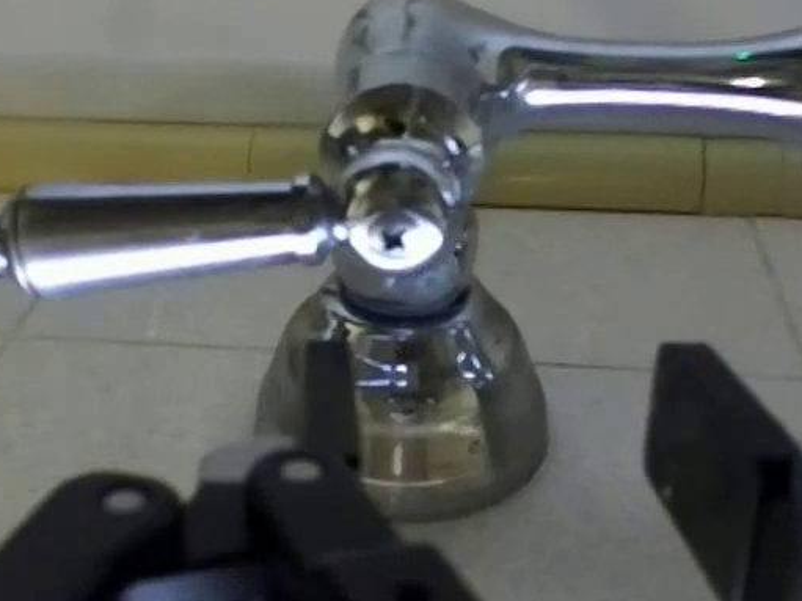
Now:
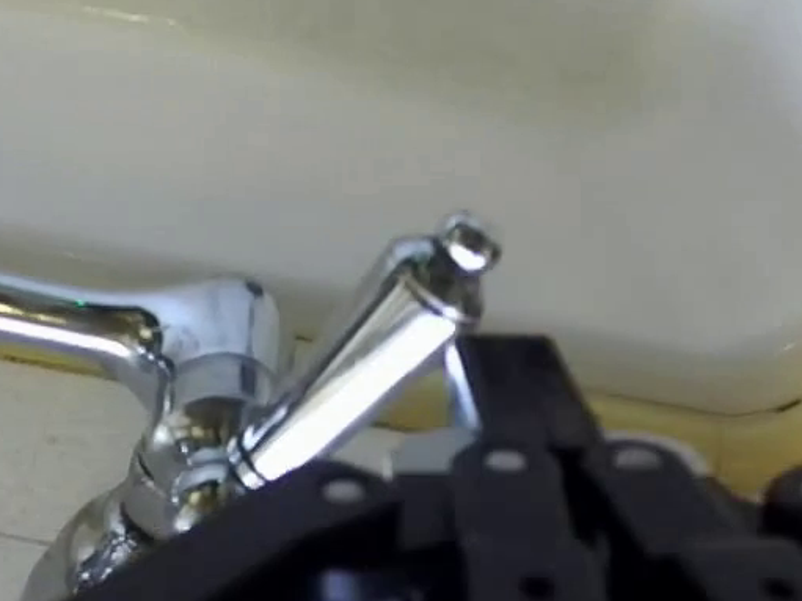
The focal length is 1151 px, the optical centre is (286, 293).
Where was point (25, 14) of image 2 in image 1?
out of view
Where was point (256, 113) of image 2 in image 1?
out of view
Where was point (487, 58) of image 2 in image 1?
out of view
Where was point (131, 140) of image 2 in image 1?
out of view
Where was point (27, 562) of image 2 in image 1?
out of view
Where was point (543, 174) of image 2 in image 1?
out of view
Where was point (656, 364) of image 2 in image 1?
out of view
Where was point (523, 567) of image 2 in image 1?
on the gripper
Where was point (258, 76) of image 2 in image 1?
out of view
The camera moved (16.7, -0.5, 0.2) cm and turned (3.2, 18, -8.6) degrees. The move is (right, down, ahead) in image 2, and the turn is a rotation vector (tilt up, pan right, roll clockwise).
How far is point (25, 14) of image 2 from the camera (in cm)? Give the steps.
Same point in image 1: out of view, so can't triangulate
Depth ≈ 51.8 cm
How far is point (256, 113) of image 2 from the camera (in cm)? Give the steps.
Same point in image 1: out of view, so can't triangulate
Depth ≈ 52.1 cm
